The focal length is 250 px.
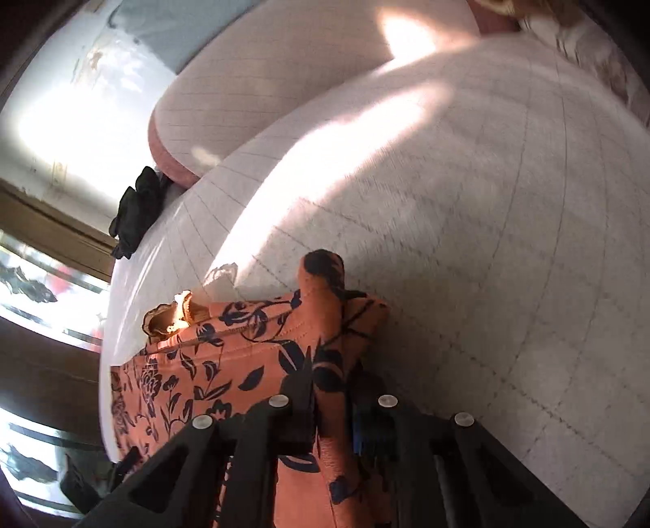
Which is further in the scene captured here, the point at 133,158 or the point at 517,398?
the point at 133,158

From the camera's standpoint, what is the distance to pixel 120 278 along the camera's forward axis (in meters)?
0.57

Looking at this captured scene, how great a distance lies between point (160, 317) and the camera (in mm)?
255

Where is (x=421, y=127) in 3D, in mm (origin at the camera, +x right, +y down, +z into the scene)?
(77, -130, 168)

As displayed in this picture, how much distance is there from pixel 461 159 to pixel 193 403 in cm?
27.5

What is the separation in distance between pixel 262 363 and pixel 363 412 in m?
0.09

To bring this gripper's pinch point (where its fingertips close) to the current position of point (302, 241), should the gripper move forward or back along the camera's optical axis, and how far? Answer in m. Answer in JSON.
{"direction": "forward", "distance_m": 0.065}

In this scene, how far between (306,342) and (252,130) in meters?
0.41

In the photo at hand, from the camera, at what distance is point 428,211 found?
0.475ft

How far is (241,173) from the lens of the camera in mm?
307

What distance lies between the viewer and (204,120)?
1.135 ft

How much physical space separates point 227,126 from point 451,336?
1.532ft

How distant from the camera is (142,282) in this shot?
0.42 metres

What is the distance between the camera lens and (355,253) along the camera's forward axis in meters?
0.16

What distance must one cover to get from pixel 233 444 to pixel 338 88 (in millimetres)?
399

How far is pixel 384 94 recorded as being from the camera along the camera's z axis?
21.2 centimetres

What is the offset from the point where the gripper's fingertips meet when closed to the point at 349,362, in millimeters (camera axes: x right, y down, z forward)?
(8, -3, -26)

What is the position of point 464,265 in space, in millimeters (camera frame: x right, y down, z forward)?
(75, -11, 123)

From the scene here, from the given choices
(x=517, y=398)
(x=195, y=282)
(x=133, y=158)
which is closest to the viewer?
(x=517, y=398)

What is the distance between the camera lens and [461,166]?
5.48 inches

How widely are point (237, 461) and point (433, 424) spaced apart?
6.1cm

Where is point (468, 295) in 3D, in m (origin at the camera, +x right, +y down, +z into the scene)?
(0.074, 0.006, 0.117)

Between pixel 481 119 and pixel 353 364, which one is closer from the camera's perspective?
pixel 353 364

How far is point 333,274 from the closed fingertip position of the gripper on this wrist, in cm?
4.2

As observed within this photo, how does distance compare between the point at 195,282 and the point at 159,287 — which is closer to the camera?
the point at 195,282

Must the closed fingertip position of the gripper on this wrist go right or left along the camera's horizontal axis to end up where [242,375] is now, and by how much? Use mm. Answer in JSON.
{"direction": "left", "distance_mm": 60}

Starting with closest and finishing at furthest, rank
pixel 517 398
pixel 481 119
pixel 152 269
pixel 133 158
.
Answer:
1. pixel 517 398
2. pixel 481 119
3. pixel 152 269
4. pixel 133 158
